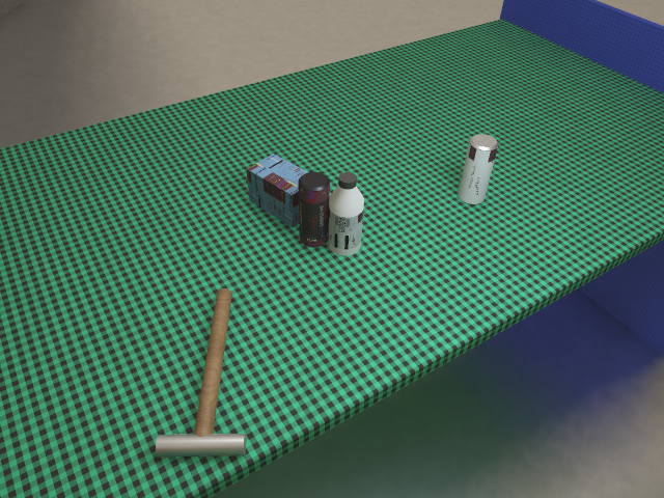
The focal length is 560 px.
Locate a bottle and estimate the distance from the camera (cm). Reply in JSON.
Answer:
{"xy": [346, 216], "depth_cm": 94.0}

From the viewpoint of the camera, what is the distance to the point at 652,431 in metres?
1.574

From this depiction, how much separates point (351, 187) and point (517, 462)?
1.000 metres

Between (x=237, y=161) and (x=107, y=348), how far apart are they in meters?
0.515

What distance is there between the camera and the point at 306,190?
927mm

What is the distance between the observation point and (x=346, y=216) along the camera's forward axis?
3.083 ft

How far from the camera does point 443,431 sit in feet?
5.123

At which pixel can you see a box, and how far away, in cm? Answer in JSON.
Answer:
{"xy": [276, 188], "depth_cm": 102.2}

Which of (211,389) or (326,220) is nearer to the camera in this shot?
(211,389)

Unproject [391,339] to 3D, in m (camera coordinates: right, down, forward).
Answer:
(0.092, 0.140, 0.867)

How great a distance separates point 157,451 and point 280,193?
0.492m

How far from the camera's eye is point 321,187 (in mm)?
927

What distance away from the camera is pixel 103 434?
74.3 cm

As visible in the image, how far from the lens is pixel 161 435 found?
0.719m

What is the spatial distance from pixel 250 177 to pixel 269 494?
83.7 centimetres

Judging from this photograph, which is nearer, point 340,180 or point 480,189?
point 340,180

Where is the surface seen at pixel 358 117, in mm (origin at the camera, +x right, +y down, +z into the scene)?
(64, -316, 1355)

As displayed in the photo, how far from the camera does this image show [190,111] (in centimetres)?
136.0

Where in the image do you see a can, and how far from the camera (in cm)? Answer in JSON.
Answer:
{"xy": [477, 168], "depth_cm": 105.3}

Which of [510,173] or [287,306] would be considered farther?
[510,173]
